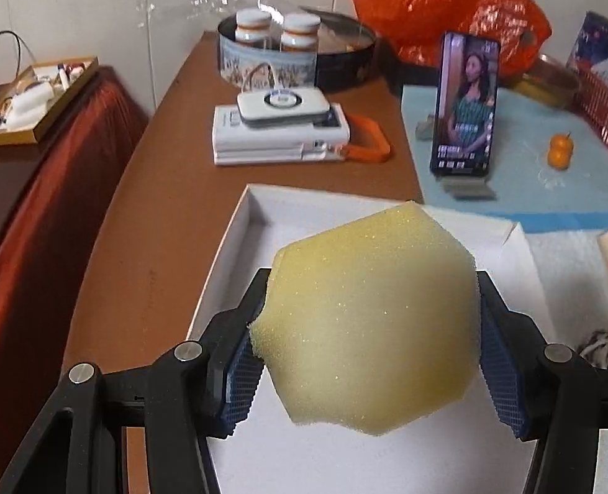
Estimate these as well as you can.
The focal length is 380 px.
The spot at (67, 238) is how far from the camera in cm? No need to be exact. Leave out the unit.
Answer: 53
Checking: how far is the spot at (322, 334) from my camera right now in cm? No need to be exact. Leave out the unit.
Answer: 9
Please determine how far apart the spot at (322, 334) and the spot at (271, 429) are. [cm] No need to be exact. Leave out the unit.
Answer: 18
